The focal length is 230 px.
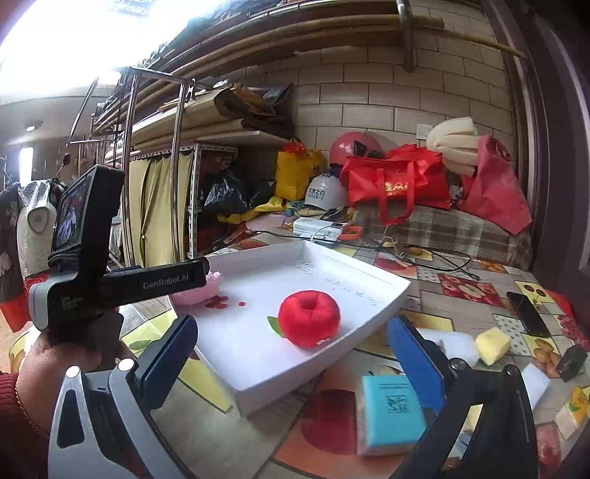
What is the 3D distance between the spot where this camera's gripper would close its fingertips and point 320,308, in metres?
0.105

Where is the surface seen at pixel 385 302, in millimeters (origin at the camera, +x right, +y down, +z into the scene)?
(147, 82, 332)

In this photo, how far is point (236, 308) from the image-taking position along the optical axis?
29.0 centimetres

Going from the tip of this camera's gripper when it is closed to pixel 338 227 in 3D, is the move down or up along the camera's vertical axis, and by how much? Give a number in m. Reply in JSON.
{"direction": "up", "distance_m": 0.102}

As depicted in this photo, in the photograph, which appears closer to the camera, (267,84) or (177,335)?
(177,335)

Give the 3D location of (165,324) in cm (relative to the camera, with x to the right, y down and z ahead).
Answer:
(-15.5, 9.2, 23.8)

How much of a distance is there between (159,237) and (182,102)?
0.803 metres

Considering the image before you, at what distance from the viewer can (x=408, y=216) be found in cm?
66.7

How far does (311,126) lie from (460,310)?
3.738ft

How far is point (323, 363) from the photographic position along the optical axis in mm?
193

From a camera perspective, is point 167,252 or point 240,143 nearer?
point 240,143

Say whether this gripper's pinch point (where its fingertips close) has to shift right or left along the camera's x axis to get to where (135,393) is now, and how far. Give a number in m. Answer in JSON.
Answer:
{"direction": "left", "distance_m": 0.053}

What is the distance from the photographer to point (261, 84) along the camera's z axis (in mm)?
1167

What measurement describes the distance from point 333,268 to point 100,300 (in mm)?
386

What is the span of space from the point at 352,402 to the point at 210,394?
0.128 metres

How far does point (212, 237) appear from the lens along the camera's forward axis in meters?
1.185

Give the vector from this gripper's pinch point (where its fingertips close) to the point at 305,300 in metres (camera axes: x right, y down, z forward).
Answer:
(0.013, 0.016, 0.105)

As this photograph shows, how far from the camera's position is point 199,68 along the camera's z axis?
91.4 cm

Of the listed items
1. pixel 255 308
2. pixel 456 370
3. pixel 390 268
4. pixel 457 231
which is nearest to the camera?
pixel 456 370

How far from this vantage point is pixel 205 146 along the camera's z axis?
3.220ft

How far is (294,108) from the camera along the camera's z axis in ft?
3.690

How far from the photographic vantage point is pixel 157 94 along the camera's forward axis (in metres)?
1.130

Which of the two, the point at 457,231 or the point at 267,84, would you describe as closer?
the point at 457,231

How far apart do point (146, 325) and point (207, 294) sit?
0.097m

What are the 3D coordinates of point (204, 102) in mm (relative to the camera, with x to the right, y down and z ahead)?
(-327, -551, 672)

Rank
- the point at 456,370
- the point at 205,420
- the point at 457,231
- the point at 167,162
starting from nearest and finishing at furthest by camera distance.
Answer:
1. the point at 456,370
2. the point at 205,420
3. the point at 457,231
4. the point at 167,162

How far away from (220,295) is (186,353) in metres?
0.233
